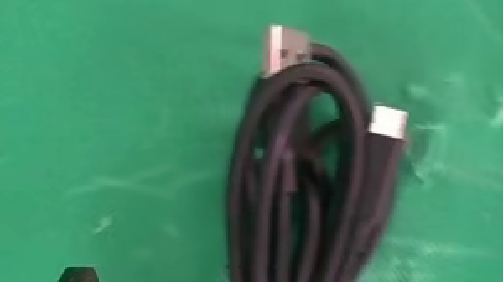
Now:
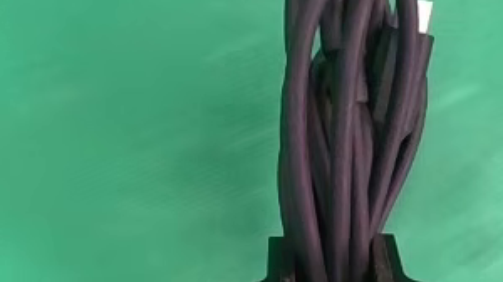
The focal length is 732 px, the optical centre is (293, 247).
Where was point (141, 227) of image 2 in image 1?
out of view
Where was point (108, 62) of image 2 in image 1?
out of view
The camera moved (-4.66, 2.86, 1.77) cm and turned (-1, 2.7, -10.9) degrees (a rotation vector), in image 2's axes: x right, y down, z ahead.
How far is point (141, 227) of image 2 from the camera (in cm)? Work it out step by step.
Match in image 1: out of view, so can't triangulate
Depth by eye: about 19.7 cm
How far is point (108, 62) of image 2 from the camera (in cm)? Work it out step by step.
Match in image 1: out of view, so can't triangulate
Depth by eye: about 19.0 cm
